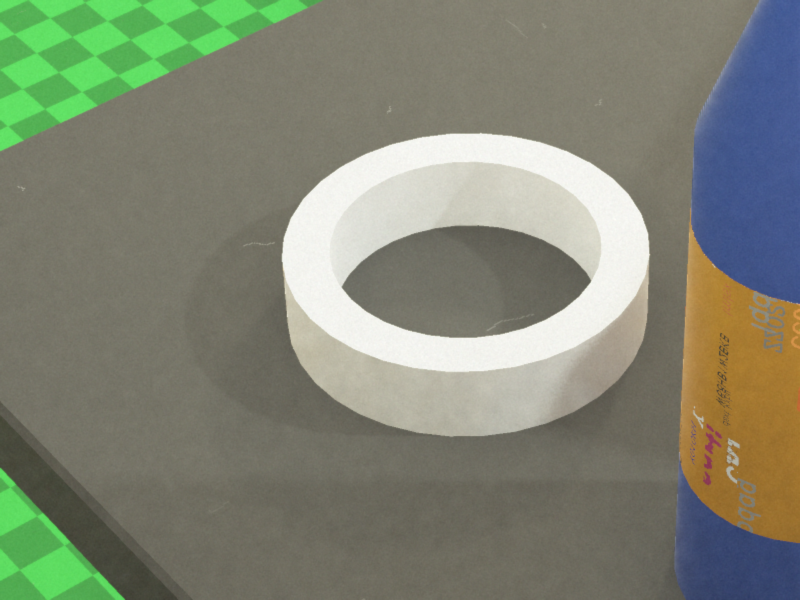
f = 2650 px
Less than 65 inches between the lens and the spot at pixel (301, 124)?
=> yes
Would the spot at pixel (732, 43) be more than 80 inches from the camera in this shot?
=> no
What depth does the camera see the spot at pixel (483, 308) at?
=> 29.7 inches
Camera-to-spot at pixel (462, 412) range?
=> 28.0 inches
How far would I have to move to get from the spot at pixel (779, 570) to the spot at pixel (256, 415) in a straight line?
=> 6.4 inches
